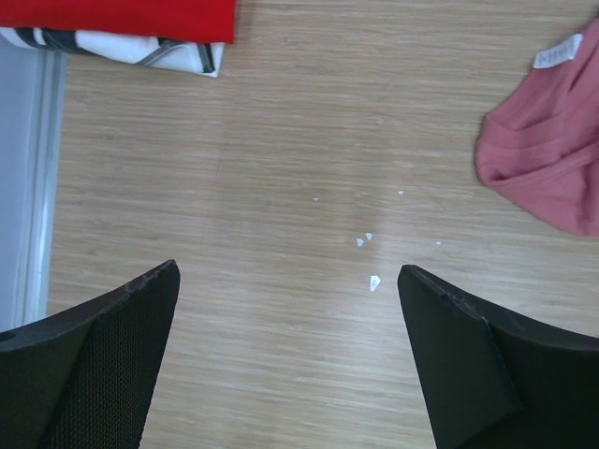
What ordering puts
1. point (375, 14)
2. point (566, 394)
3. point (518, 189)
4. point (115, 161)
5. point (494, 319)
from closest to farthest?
point (566, 394)
point (494, 319)
point (518, 189)
point (375, 14)
point (115, 161)

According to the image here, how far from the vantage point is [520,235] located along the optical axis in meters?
0.34

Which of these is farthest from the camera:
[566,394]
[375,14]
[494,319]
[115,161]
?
[115,161]

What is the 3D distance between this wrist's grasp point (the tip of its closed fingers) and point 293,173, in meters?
0.23

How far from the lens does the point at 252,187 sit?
368 millimetres

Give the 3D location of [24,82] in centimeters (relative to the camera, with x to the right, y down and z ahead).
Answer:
(-30.6, -16.0, 40.4)

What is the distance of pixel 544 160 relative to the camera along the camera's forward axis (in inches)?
12.51

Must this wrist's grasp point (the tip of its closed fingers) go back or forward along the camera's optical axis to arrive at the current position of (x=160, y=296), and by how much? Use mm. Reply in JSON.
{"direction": "back", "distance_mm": 21}

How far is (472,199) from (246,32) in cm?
27.6

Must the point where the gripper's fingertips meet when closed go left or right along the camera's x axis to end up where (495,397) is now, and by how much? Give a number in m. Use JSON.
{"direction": "right", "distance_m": 0.047}

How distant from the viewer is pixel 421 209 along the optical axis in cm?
34.9

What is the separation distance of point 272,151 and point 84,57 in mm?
231

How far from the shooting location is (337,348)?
1.177 feet

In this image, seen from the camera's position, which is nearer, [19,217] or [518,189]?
[518,189]

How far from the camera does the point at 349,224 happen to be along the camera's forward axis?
357mm

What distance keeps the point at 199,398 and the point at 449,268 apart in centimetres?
28.2

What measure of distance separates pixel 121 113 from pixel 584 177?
1.477 ft

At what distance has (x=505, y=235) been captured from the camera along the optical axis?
1.115 ft

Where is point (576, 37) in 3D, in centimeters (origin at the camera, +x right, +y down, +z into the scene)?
(23.4, -16.0, 30.9)

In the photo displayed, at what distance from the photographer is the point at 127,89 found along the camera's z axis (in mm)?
383

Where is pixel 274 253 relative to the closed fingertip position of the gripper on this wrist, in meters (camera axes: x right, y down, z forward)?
(-0.022, 0.008, 0.216)

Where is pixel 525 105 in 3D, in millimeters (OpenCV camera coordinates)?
(207, -111, 334)

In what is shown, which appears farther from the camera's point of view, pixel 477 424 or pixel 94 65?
pixel 94 65

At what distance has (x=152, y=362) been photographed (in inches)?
4.77

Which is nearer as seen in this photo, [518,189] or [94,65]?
[518,189]

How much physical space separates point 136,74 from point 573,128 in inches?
16.91

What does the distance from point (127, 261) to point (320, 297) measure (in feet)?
0.67
